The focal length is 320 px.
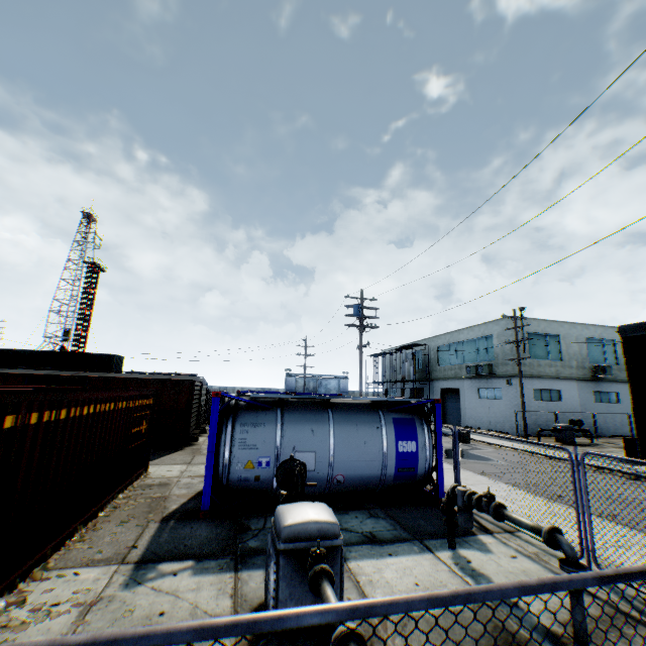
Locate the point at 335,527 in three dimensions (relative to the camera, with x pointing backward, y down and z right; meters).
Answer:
(-4.57, 2.89, 0.18)

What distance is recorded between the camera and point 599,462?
16625mm

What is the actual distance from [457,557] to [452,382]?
3061 cm

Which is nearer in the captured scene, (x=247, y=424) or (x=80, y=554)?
(x=80, y=554)

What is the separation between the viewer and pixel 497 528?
310 inches

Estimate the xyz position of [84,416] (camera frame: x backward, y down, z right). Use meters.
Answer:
(-6.75, 1.95, -4.99)

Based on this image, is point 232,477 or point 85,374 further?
point 85,374

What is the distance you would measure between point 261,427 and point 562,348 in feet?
99.1

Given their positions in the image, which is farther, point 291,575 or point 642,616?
point 642,616

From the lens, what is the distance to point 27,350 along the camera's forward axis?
2944cm

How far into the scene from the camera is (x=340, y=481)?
9.20 metres

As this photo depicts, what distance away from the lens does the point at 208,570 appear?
18.5 feet

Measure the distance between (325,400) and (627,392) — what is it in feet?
112

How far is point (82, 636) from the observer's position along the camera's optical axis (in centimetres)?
123

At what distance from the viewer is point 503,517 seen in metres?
5.52

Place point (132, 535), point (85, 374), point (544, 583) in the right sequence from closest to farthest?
point (544, 583) < point (132, 535) < point (85, 374)

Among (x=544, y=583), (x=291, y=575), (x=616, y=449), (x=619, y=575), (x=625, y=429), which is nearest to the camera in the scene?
(x=544, y=583)

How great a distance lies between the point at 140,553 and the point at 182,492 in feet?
12.6

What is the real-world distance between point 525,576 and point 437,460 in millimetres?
4046

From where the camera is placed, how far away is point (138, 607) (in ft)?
15.3

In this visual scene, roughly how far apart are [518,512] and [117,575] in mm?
9666

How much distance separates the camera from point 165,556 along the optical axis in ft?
19.9

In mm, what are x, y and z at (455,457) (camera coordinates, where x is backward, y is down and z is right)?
(-9773, 4077, 4016)
